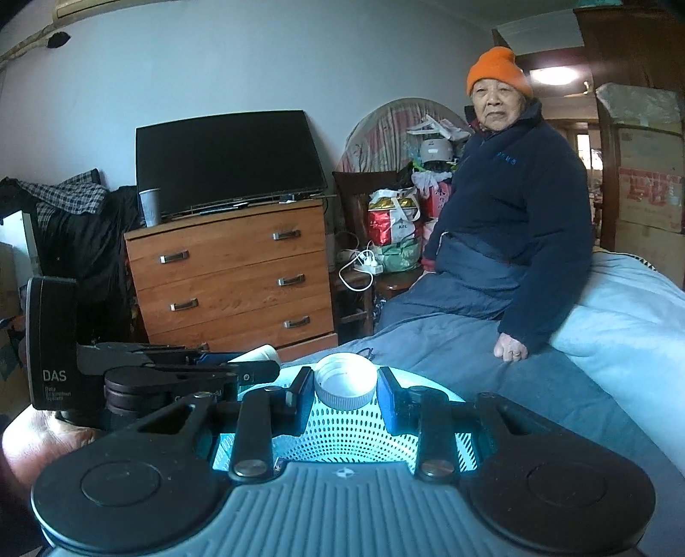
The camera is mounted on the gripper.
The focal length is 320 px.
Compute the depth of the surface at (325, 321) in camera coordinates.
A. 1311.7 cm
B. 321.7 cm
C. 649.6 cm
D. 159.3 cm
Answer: D
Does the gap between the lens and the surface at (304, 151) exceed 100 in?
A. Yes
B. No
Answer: B
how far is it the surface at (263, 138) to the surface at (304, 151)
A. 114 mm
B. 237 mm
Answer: B
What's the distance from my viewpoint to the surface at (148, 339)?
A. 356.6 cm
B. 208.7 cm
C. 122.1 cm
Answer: C
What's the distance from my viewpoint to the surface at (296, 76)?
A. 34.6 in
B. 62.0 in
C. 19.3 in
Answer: B
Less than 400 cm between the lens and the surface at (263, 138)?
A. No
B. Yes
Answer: B
